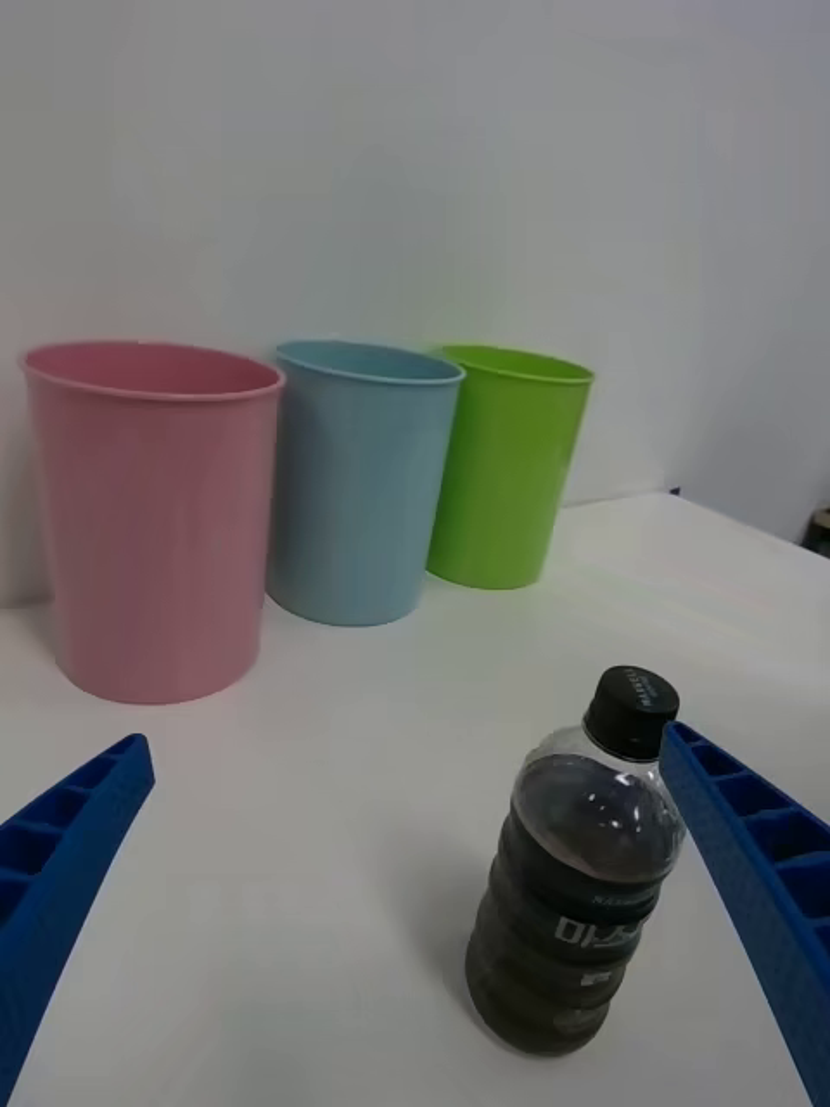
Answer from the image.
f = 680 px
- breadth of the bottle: 6.4 cm.
